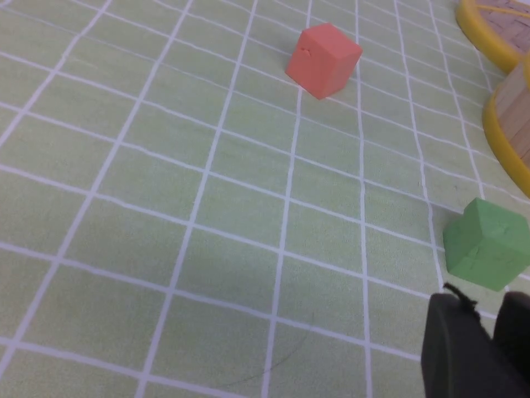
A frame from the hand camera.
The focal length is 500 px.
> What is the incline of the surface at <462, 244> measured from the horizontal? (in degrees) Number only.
89
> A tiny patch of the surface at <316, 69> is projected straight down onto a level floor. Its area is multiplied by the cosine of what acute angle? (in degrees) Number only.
87
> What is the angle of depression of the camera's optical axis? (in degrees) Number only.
43
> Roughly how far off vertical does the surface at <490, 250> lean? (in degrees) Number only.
4
